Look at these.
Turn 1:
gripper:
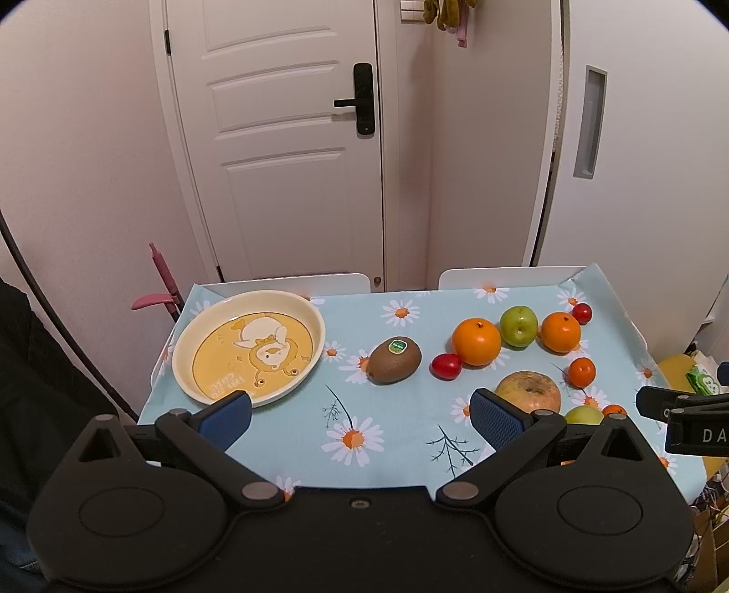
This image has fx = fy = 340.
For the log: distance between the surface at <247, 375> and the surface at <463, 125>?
80.7cm
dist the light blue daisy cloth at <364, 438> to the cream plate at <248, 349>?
19.9cm
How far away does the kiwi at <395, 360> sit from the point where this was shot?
37.4cm
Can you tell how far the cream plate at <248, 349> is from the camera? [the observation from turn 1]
43.4cm
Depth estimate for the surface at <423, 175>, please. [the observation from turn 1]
123.9cm
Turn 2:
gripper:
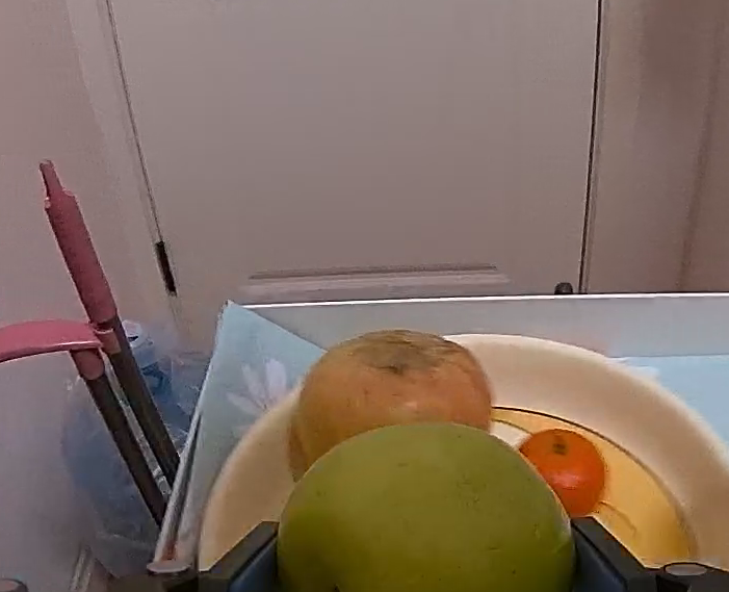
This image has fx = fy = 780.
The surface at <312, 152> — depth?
127.8cm
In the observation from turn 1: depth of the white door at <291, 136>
112.5cm
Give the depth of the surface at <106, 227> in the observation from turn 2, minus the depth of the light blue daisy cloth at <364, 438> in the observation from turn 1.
96.7cm
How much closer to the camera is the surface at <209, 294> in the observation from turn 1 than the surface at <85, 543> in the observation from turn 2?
64.8cm
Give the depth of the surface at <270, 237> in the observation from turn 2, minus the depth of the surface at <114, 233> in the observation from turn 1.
57.3cm
